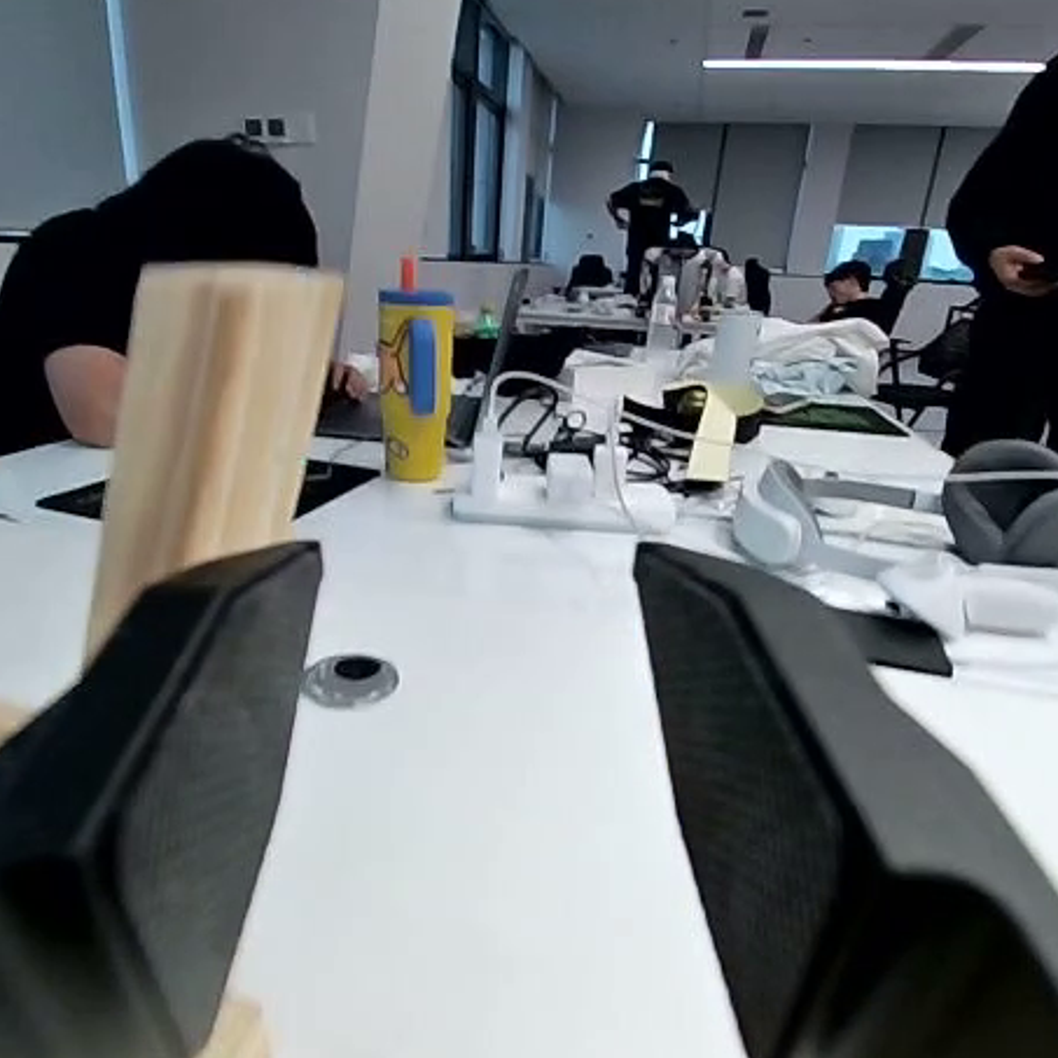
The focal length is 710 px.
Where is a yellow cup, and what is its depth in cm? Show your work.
Pixel: (416, 321)
Opposite edges: (381, 386), (449, 386)
Apparent span = 449 - 381 = 68 px
Physical span: about 7.6 cm
Depth = focal length * physical span / apparent span = 710 * 7.6 / 68 = 79.4 cm
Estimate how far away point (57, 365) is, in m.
0.890
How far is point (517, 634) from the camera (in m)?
0.484
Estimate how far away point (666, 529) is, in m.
0.691
